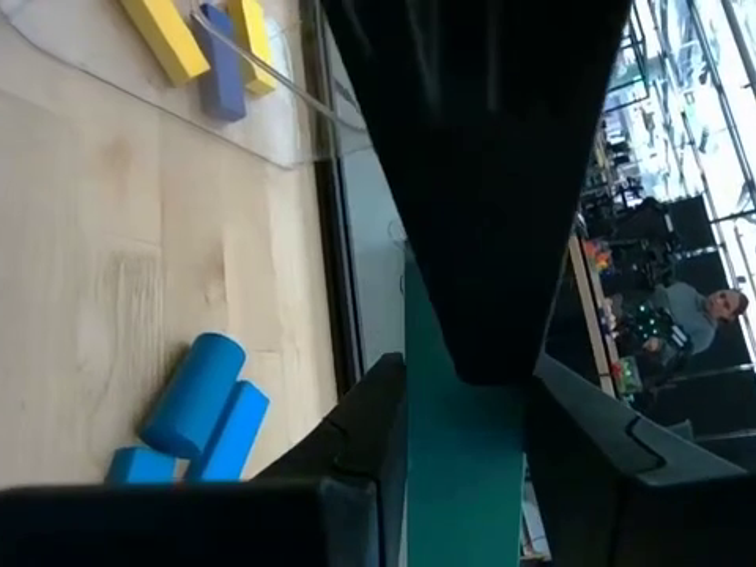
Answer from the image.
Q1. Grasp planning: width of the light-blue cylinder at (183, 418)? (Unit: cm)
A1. 2.9 centimeters

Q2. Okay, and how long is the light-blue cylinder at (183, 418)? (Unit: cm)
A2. 6.6 centimeters

